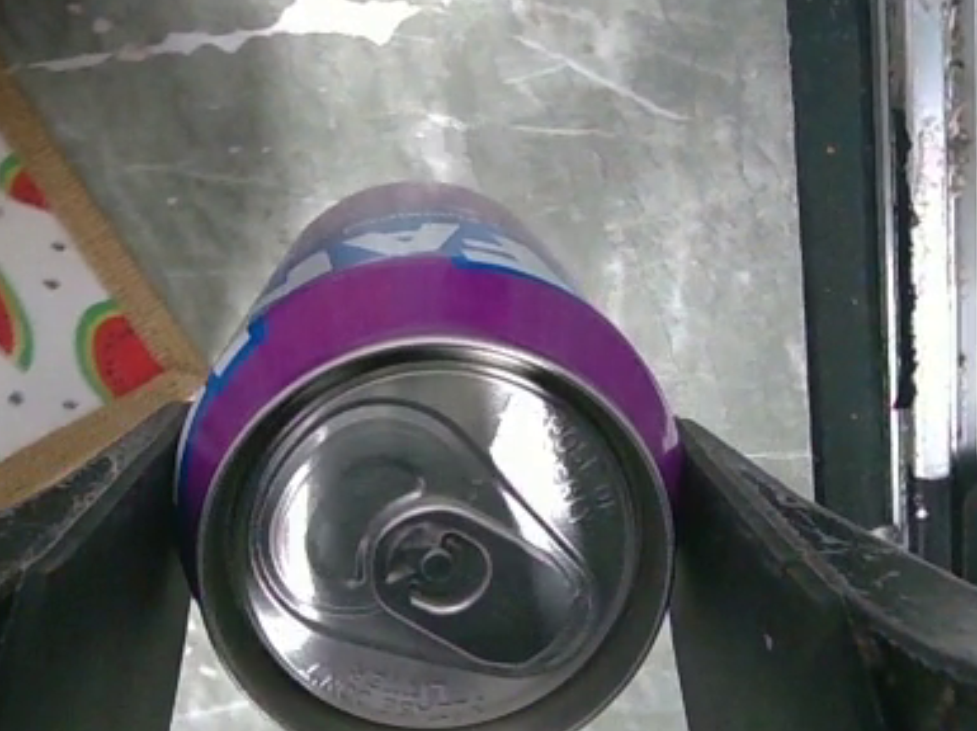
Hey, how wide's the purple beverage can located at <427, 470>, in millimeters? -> 64
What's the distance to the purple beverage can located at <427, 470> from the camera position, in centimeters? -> 11.2
